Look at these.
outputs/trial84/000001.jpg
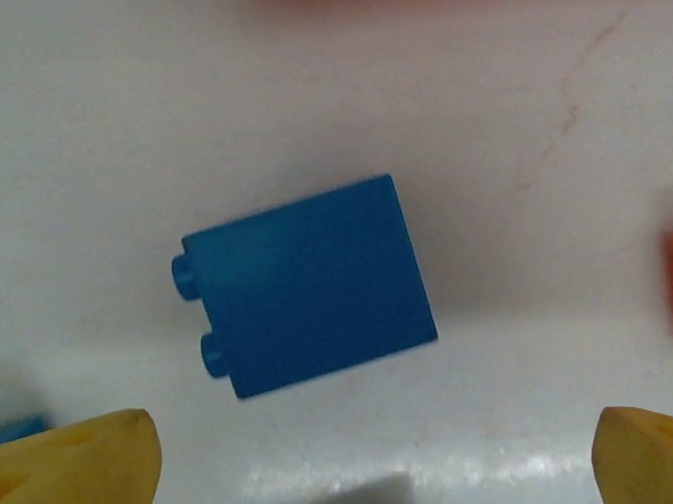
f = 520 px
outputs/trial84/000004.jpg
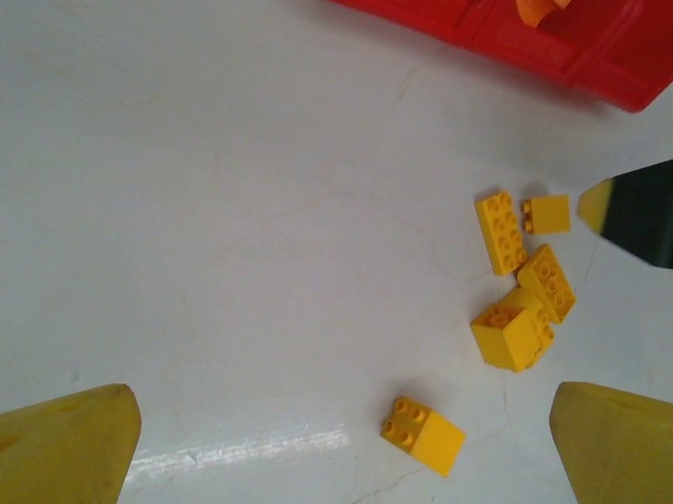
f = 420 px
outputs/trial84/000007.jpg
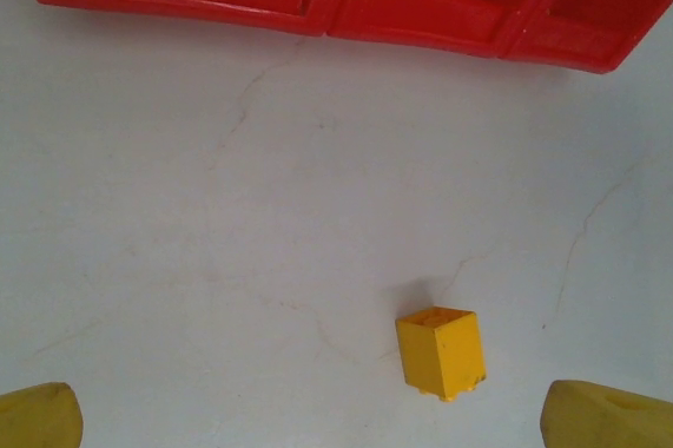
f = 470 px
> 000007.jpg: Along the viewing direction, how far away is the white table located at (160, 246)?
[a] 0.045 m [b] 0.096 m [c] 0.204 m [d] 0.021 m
c
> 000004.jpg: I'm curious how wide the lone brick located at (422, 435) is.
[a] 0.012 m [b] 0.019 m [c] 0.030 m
c
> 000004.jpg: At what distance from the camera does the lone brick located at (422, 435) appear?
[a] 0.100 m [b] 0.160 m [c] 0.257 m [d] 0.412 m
c
